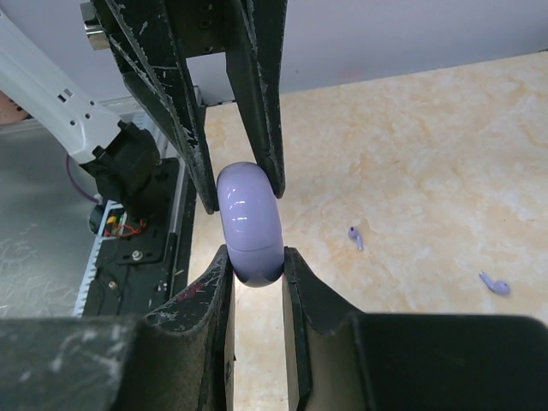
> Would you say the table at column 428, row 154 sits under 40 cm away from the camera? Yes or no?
no
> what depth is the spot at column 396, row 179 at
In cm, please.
49.2
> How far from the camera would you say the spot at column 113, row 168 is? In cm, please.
40.7
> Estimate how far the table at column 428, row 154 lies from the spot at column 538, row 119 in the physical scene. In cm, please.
18.2
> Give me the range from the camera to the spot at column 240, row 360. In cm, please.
38.3
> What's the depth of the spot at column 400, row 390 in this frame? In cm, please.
3.4
